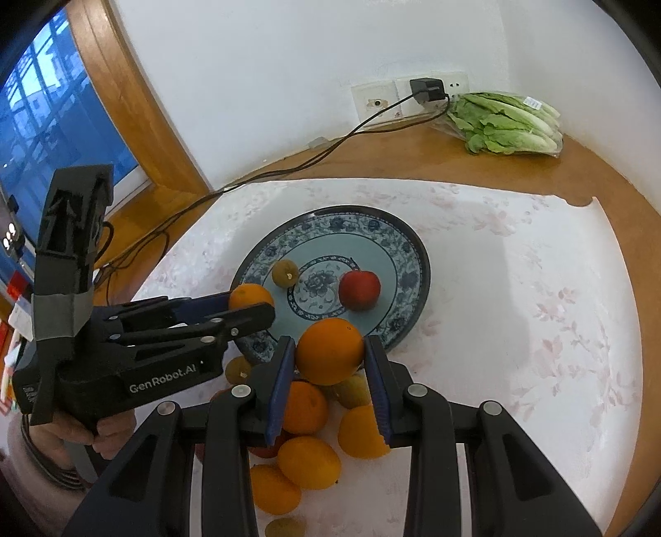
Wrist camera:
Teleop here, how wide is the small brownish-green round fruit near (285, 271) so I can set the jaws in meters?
0.023
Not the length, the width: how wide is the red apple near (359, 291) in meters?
0.029
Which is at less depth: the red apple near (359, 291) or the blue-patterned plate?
red apple
